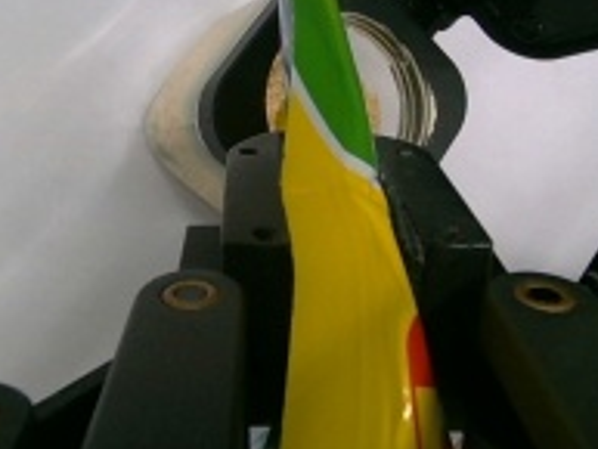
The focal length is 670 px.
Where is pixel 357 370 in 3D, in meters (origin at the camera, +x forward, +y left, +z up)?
(0.075, -0.006, -0.016)

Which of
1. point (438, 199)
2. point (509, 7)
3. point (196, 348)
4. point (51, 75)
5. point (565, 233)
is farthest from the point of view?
point (565, 233)

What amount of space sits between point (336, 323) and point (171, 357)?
2.1cm

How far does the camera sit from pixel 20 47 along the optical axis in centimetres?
23.3

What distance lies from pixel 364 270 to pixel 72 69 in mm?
194

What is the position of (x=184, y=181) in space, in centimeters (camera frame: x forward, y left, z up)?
(25.1, 4.3, 1.6)

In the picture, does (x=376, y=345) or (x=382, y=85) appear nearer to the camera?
(x=376, y=345)

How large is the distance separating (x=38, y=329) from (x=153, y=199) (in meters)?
0.064

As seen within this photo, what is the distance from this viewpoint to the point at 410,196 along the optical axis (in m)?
0.097

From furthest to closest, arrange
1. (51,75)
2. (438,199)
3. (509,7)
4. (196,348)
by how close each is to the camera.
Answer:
1. (51,75)
2. (509,7)
3. (438,199)
4. (196,348)

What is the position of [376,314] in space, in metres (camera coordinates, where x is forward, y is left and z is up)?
(0.079, -0.009, -0.010)

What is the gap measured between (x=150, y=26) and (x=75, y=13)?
0.093 feet

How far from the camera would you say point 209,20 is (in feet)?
0.868

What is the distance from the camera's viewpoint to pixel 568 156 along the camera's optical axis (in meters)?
0.359

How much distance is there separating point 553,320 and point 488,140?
274 millimetres

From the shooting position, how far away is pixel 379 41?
0.211 meters

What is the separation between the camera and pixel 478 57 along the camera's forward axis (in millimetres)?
327

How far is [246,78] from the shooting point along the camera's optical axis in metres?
0.189

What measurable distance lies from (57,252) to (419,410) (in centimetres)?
20.0

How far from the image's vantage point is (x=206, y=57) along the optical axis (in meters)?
0.254

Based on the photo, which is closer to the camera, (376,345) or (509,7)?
(376,345)

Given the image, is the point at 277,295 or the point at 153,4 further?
the point at 153,4

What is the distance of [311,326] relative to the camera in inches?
3.13
